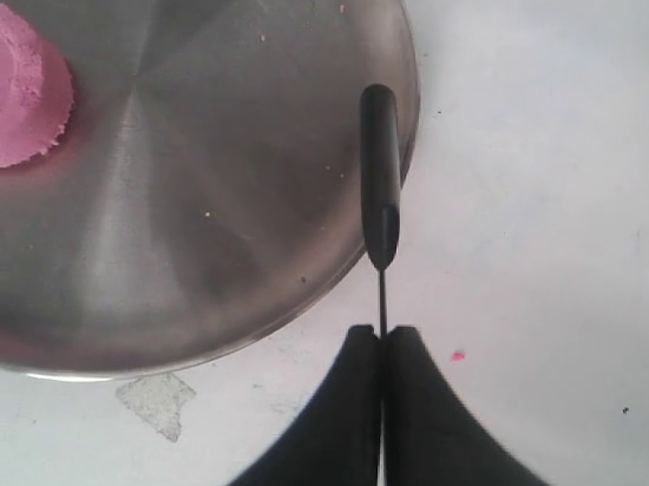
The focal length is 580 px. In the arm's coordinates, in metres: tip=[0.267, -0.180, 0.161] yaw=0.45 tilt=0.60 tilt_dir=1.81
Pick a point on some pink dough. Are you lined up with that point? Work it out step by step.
Pink dough: pixel (35, 77)
Spot straight below the gripper: (333, 356)
Gap right in the image ~ -0.121 m
Gap up in the image ~ 0.107 m
Image right, in the arm's axes = (cos(yaw), sin(yaw)) = (cos(0.45), sin(0.45)) = (0.900, 0.435)
Image up, in the arm's axes = (-sin(yaw), cos(yaw)) = (-0.435, 0.900)
Move = gap right * image right + gap up * image up = -0.121 * (0.900, 0.435) + 0.107 * (-0.435, 0.900) = (-0.155, 0.044) m
Goal = tip + move = (0.267, -0.180) + (-0.155, 0.044) = (0.112, -0.136) m
Distance to move = sqrt((-0.155)**2 + 0.044**2) = 0.161 m
Lined up (within 0.02 m)? 0.161 >= 0.02, so no
